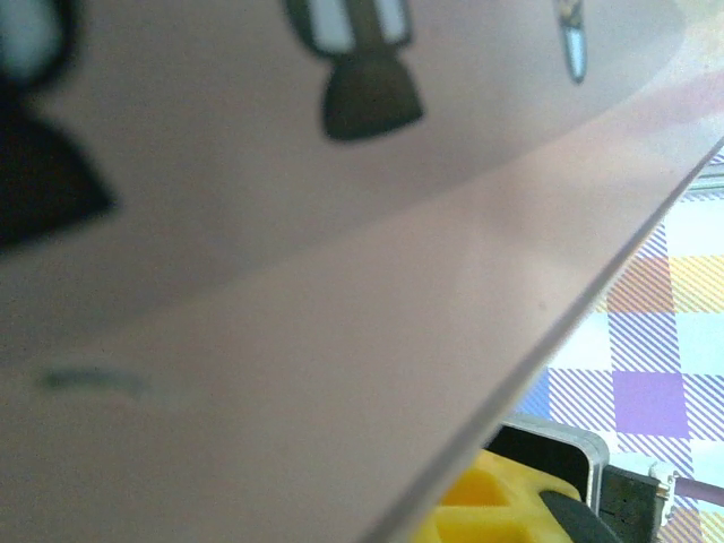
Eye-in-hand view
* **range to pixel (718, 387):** 61 cm
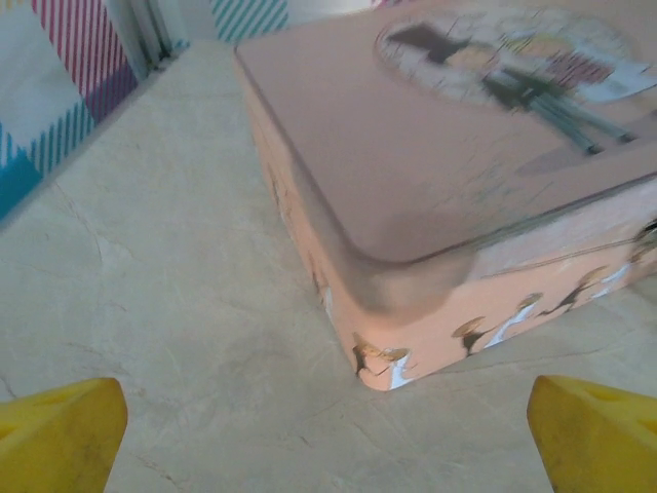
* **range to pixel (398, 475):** 15 cm
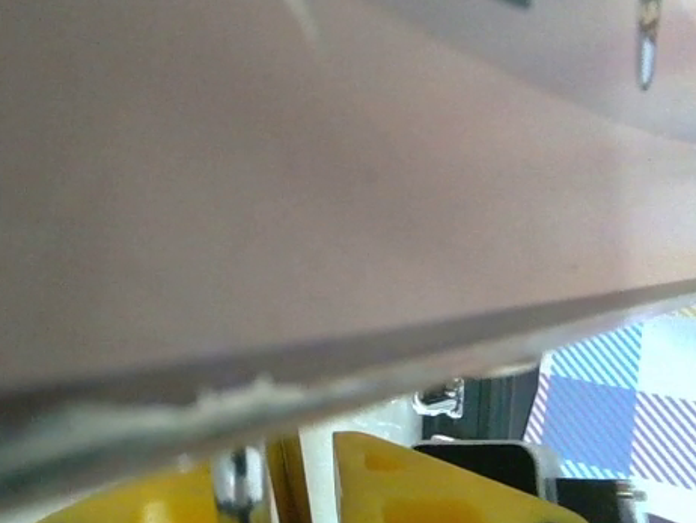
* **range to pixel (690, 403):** 65 cm
